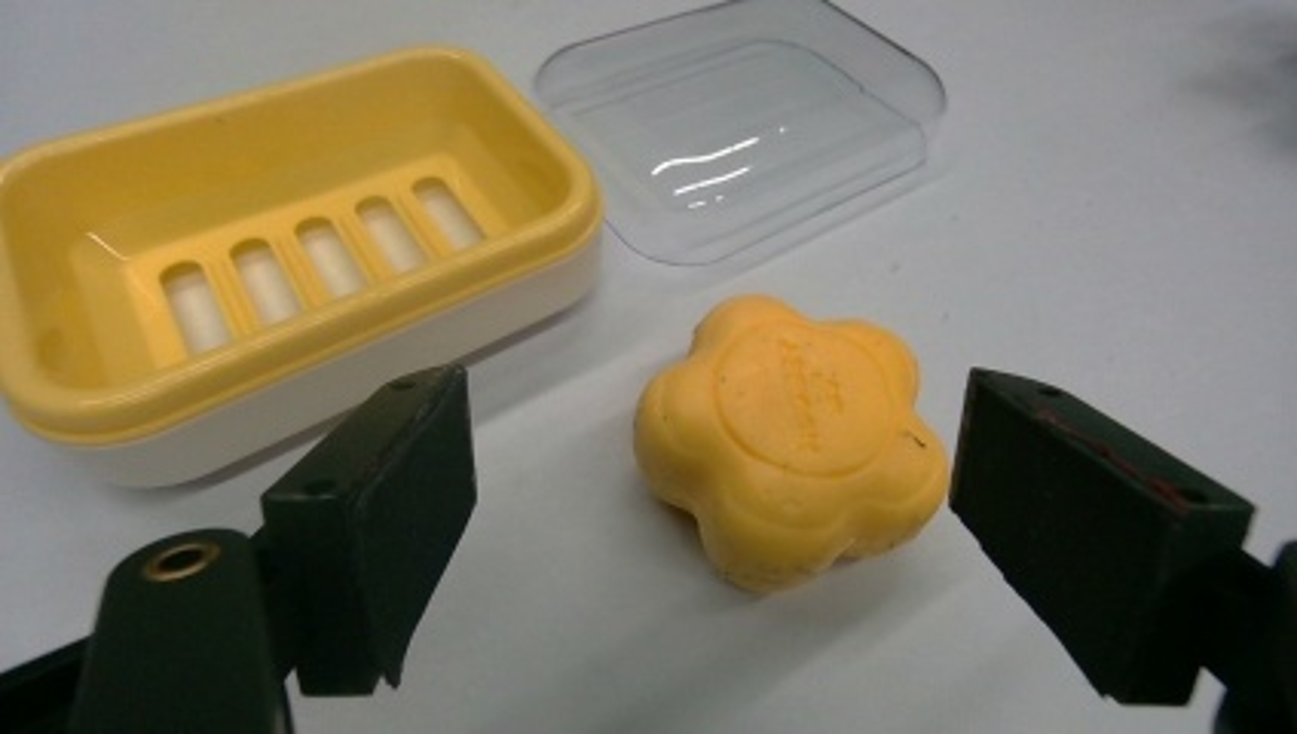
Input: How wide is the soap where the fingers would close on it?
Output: about 0.061 meters
